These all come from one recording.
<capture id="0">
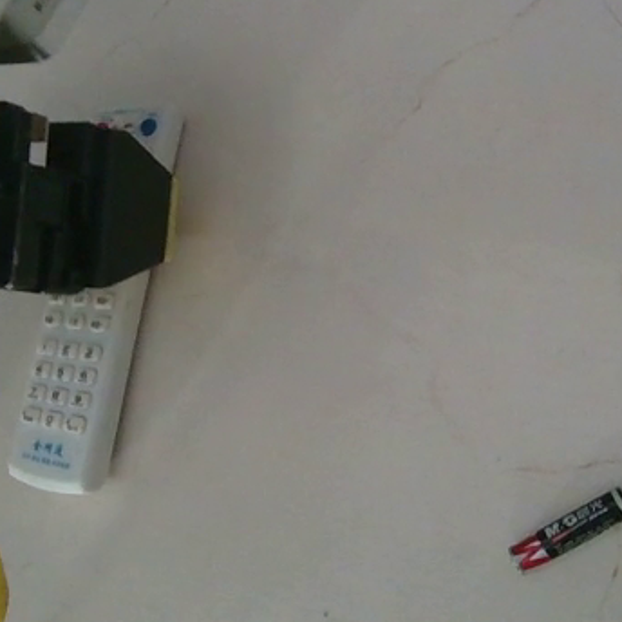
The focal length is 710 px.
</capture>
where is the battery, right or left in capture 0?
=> right
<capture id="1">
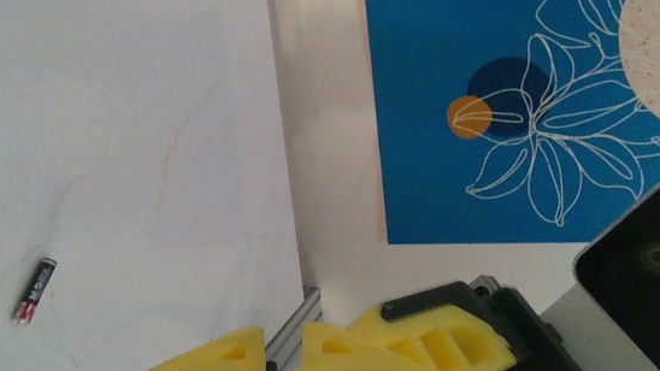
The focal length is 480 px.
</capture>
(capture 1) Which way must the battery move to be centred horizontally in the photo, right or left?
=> right
